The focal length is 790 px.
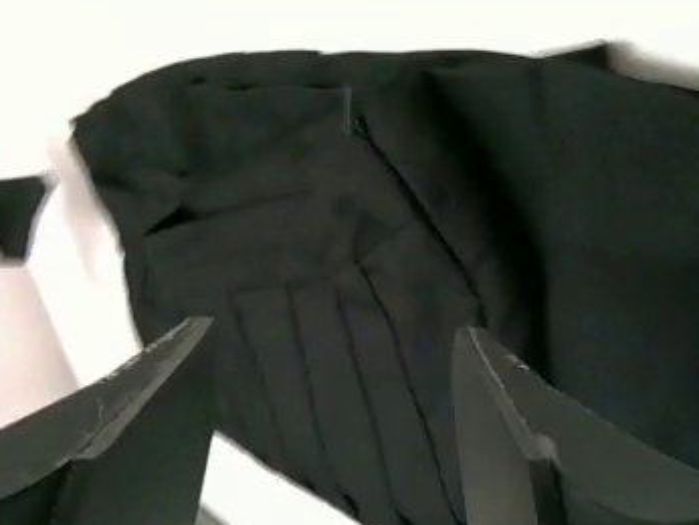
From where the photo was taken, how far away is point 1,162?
0.765 m

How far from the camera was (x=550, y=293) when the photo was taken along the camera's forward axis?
0.765 feet

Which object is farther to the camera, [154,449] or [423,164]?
[423,164]

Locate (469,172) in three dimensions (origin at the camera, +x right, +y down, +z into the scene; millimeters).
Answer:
(36, -27, 234)

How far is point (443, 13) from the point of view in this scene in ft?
0.776

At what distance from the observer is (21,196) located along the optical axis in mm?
579

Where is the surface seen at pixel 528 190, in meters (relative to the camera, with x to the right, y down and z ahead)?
(0.051, -0.020, 0.225)

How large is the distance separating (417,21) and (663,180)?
98 mm

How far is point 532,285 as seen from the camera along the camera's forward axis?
9.26 inches

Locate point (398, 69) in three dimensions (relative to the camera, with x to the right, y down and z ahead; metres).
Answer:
(0.015, -0.060, 0.246)

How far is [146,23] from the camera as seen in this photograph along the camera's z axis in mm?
405

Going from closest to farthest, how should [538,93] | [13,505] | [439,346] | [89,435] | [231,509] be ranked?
[13,505]
[89,435]
[538,93]
[439,346]
[231,509]

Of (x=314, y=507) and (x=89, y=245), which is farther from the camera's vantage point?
(x=89, y=245)

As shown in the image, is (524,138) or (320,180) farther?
(320,180)

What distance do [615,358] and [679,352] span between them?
2.0 cm

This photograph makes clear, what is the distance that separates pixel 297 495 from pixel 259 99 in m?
0.277

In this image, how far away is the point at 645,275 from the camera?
0.673 feet

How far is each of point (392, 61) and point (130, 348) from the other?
18.96 inches

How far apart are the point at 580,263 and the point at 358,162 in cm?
9.0

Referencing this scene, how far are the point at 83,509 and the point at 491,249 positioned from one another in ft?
0.566

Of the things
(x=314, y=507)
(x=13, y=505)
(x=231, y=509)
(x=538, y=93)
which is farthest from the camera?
(x=231, y=509)

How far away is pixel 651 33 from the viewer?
186 mm

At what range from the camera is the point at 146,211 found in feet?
1.465
